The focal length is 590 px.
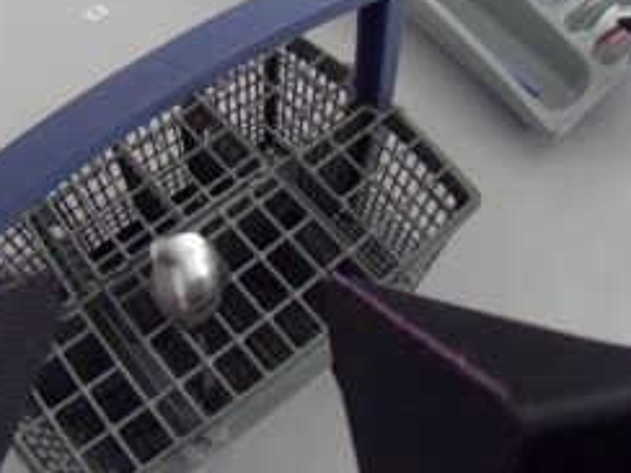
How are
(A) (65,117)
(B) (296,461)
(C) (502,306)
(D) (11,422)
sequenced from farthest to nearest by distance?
(C) (502,306), (B) (296,461), (A) (65,117), (D) (11,422)

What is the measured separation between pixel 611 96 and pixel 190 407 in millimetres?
419

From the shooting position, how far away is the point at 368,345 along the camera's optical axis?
0.284 ft

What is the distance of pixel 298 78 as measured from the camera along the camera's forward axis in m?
0.288

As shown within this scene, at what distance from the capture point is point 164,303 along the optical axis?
209 mm

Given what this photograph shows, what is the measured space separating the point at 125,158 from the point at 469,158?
0.253 meters

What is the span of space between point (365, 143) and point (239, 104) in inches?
2.58

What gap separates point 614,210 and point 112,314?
0.354 meters

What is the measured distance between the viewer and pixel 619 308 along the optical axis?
0.369m

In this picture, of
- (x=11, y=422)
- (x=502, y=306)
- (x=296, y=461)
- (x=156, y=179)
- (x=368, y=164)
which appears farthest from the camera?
(x=502, y=306)

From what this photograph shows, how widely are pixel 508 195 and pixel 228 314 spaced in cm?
24.6

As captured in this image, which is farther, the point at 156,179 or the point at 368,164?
the point at 368,164

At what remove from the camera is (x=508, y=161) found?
412 millimetres

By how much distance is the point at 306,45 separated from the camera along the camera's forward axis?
0.286m

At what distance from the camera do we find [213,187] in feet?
0.813

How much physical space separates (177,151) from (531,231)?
0.817 ft

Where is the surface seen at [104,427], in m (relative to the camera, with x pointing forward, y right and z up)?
(0.206, -0.077, -0.076)

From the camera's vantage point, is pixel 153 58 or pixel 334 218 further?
pixel 334 218

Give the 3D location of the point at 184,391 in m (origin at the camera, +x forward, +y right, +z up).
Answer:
(0.212, -0.047, -0.060)

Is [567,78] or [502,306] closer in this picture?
[502,306]

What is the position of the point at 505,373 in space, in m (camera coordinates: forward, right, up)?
(0.053, 0.018, -0.013)

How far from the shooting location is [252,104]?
284 mm

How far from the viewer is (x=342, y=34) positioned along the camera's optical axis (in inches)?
17.74
